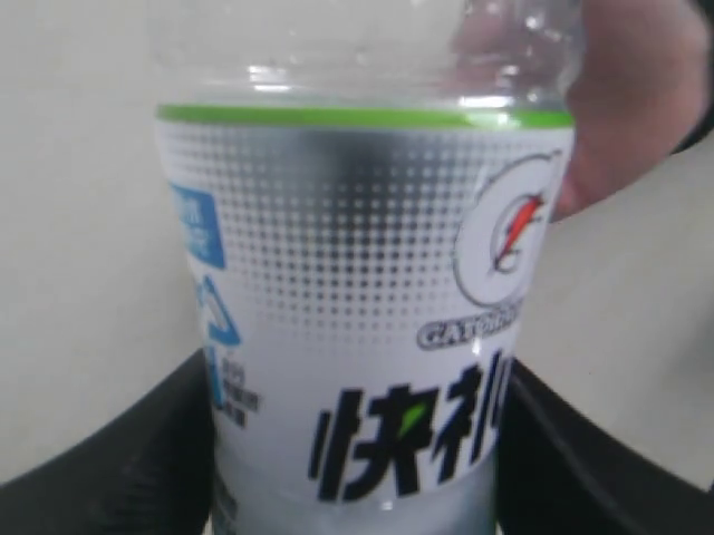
Work out how far the spot at [404, 446] is from the camera's viewpoint.
7.7 centimeters

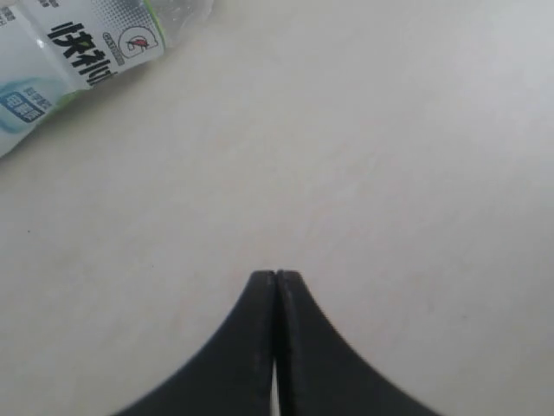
Work out how far the spot at [120, 289] is from the camera's viewpoint.
24.9 centimeters

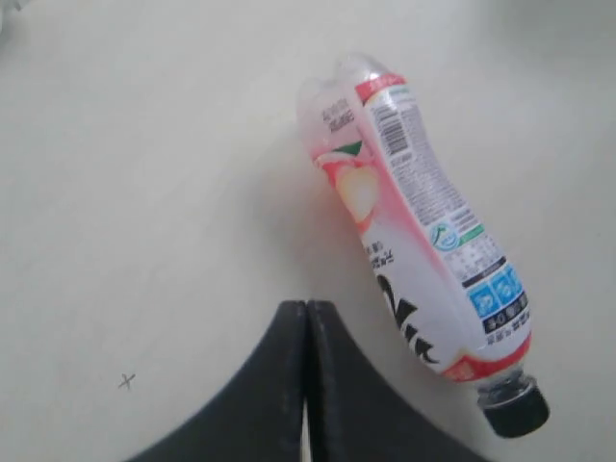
Work out how far the spot at [516, 92] is from the camera's viewpoint.
32.3 centimeters

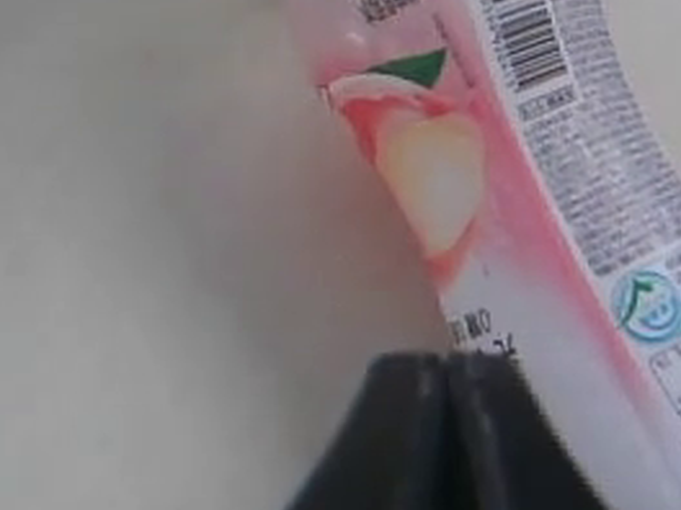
Work out how far the spot at [367, 269] is from the camera's viewpoint.
29.2 centimeters

